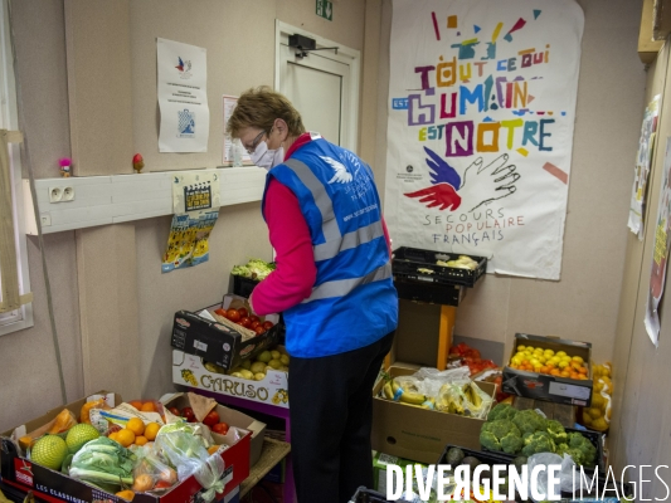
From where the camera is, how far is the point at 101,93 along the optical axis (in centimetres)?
213

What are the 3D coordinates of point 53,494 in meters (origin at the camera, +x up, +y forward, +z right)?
(-0.72, 1.76, -0.84)

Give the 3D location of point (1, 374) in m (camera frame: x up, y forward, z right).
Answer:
(-0.40, 1.92, -1.08)

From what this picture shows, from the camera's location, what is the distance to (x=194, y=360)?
2.58 metres

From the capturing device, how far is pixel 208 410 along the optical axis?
2348 mm

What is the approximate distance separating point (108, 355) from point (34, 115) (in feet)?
2.99

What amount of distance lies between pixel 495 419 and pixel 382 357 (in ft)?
1.75

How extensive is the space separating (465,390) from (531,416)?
25.5 inches

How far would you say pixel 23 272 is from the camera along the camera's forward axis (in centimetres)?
194

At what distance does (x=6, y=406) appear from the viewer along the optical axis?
1957 millimetres

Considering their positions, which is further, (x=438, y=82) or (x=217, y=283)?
(x=438, y=82)

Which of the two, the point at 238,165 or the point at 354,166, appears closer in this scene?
the point at 354,166

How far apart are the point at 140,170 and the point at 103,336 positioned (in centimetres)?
66

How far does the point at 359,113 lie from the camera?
4226mm

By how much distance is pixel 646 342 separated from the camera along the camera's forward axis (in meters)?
2.02

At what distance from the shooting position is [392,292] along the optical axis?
7.07 feet

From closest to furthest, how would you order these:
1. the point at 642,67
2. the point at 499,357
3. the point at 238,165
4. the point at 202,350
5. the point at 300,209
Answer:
the point at 300,209 → the point at 202,350 → the point at 238,165 → the point at 642,67 → the point at 499,357

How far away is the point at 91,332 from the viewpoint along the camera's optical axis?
218 cm

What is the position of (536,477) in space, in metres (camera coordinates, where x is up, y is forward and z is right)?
(-0.69, 1.80, 0.61)

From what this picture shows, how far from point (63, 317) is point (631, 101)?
11.1 feet

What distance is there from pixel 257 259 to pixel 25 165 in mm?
1469

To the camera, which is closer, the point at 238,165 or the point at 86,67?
the point at 86,67

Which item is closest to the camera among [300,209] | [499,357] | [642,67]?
[300,209]
